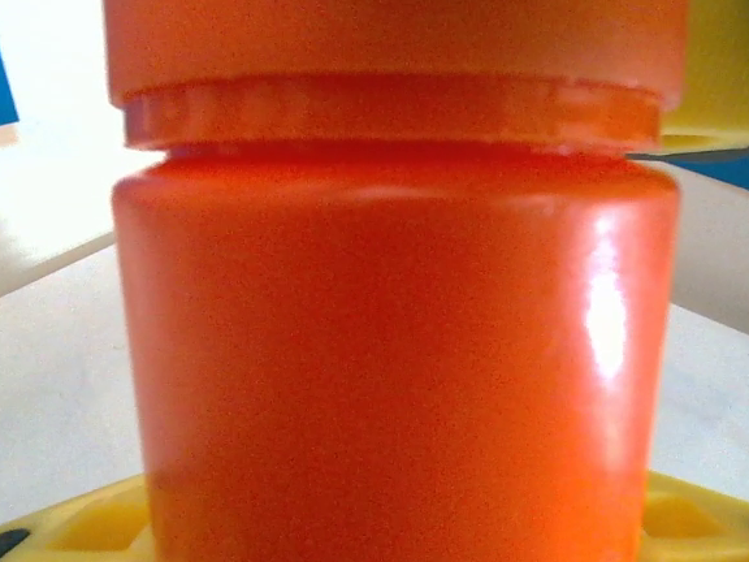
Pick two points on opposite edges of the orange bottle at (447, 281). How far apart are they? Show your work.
True size ≈ 5.7 cm
Edges: (124, 281), (669, 281)
Size in pixels = 669 - 124 = 545 px
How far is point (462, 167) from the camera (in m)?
0.045
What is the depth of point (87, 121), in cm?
44.0
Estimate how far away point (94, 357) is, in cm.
38.2
